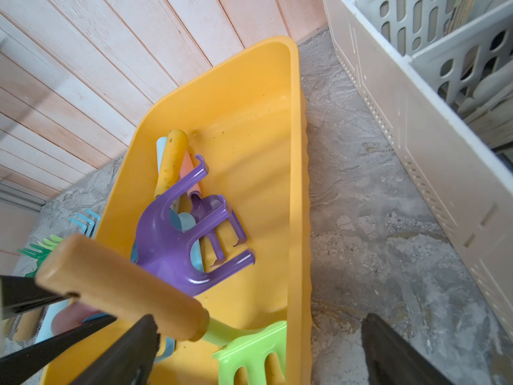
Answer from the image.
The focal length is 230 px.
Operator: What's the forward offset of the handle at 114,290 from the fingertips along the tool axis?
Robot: 0.015 meters.
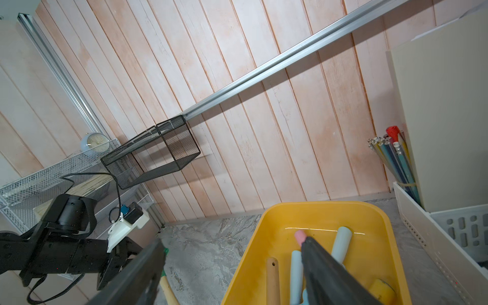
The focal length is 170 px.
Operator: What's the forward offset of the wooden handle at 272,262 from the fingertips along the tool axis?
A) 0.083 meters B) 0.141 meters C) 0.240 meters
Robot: B) 0.141 meters
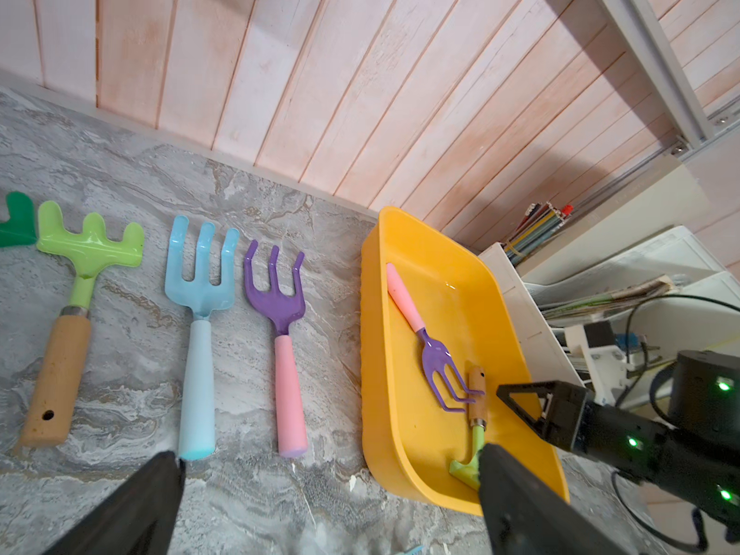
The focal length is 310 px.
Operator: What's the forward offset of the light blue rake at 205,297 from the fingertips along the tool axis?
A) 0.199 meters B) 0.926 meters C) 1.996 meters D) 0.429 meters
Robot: A) 0.199 meters
